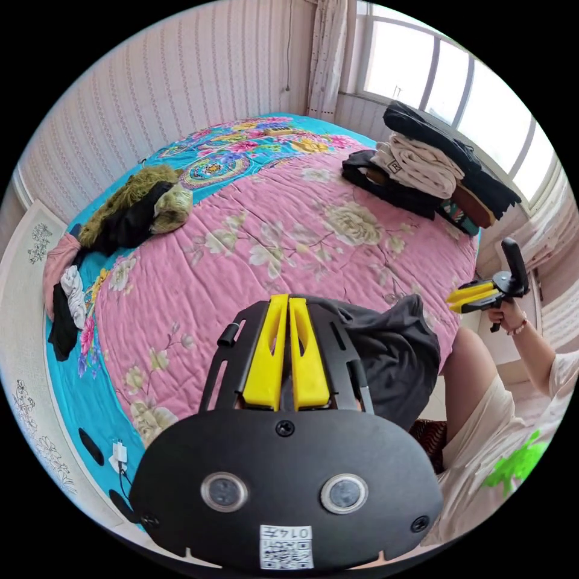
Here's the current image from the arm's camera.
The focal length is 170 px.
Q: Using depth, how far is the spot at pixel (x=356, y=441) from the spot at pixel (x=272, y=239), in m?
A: 0.392
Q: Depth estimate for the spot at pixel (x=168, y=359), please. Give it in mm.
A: 263
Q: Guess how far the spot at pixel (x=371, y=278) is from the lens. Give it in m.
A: 0.355
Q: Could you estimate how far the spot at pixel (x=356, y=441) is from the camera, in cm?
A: 4.0
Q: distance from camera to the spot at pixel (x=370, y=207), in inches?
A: 17.8
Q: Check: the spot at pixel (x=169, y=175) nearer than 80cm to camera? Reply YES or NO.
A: YES
